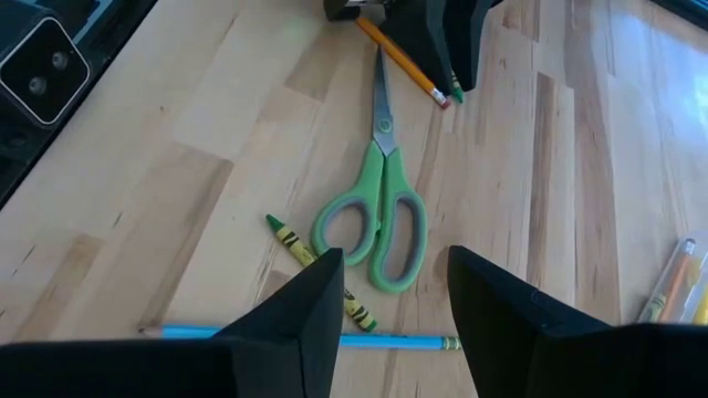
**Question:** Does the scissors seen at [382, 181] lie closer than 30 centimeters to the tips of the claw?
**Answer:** Yep

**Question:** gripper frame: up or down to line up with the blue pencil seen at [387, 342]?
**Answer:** To aim directly at the blue pencil seen at [387, 342], the end effector must shift, in its own frame, down.

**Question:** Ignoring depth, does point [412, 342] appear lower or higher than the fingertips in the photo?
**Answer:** In the photo, point [412, 342] appears lower than the fingertips.

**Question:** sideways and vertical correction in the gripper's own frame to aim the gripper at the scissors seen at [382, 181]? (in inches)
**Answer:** To center the scissors seen at [382, 181] on the tool axis, the gripper moves 0.1 inches to the right and 0.8 inches down.

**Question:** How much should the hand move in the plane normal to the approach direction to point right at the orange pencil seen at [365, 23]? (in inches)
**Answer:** You'd move 0.3 inches to the left and 3.4 inches up.

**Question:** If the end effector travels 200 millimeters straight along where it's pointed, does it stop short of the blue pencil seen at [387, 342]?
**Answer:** Nope

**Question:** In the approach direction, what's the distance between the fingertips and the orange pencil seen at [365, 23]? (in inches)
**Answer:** Something like 9.2 inches.

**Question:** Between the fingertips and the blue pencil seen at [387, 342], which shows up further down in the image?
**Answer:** In the image, the blue pencil seen at [387, 342] appears further down.

